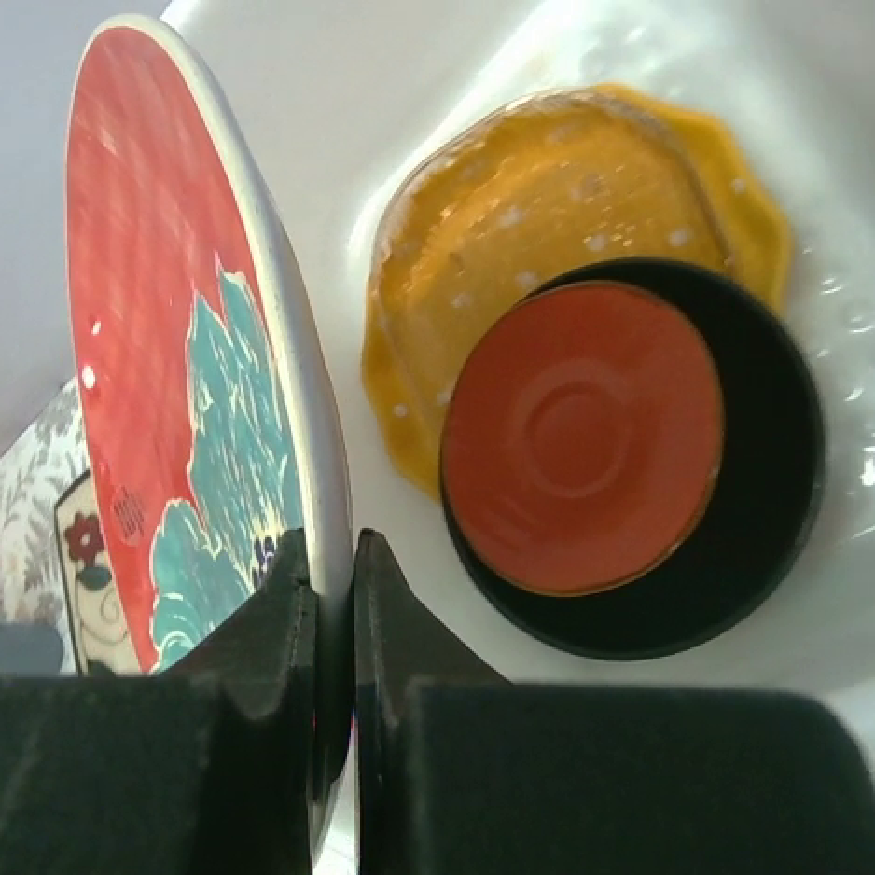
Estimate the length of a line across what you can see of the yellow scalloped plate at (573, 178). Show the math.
Physical size ≈ 18.6 cm
Opposite edges: (363, 359), (741, 155)
Apparent size = √((741 − 363)² + (359 − 155)²) = 430 px
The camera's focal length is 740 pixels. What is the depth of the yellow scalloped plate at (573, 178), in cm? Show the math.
Distance from the camera = focal length × physical size / apparent size = 740 × 18.6 / 430 = 32.0 cm
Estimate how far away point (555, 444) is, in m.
0.284
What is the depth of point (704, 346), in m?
0.247
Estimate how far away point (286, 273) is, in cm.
10.7
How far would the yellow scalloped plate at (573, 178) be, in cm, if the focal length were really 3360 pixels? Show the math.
Distance from the camera = focal length × physical size / apparent size = 3360 × 18.6 / 430 = 145.3 cm
